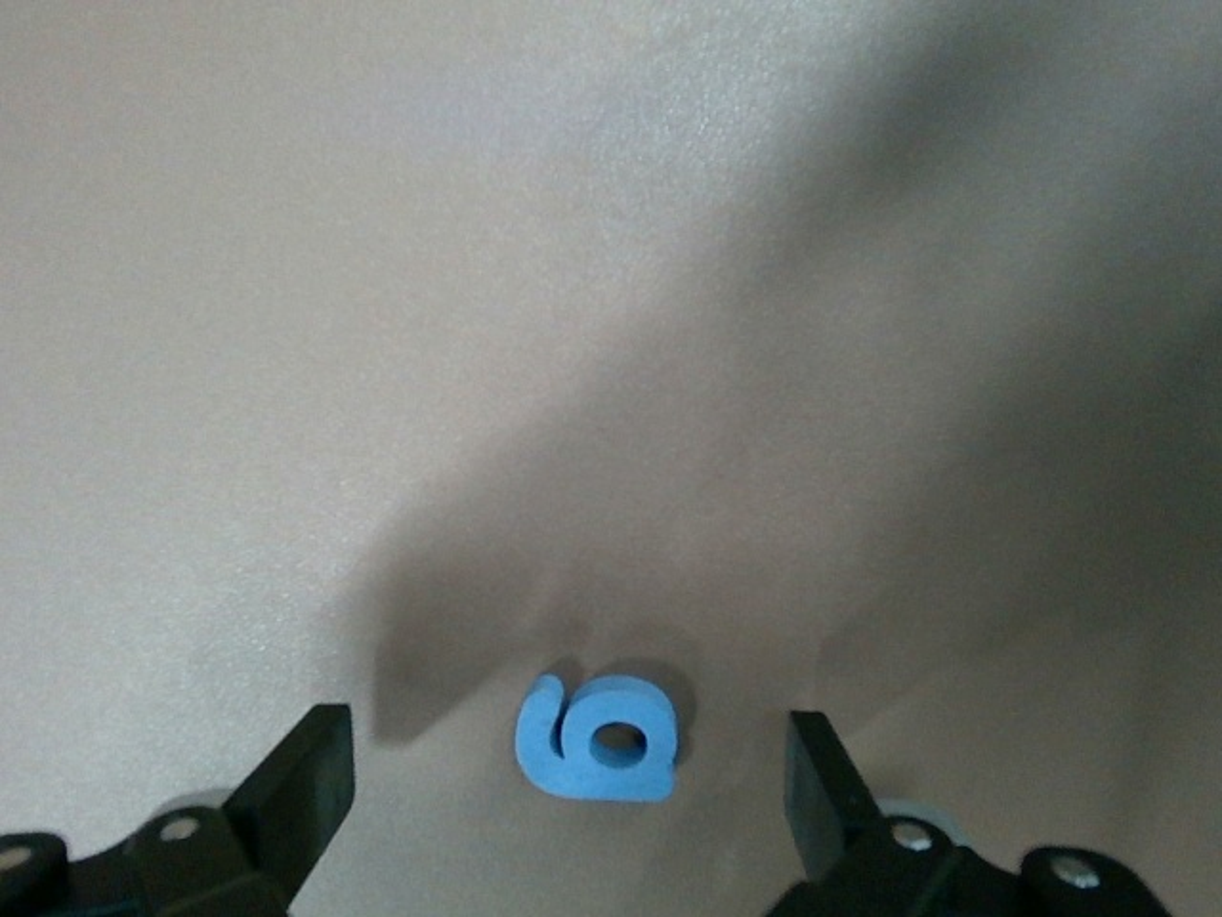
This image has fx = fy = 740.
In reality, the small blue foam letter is 3.2 centimetres wide.
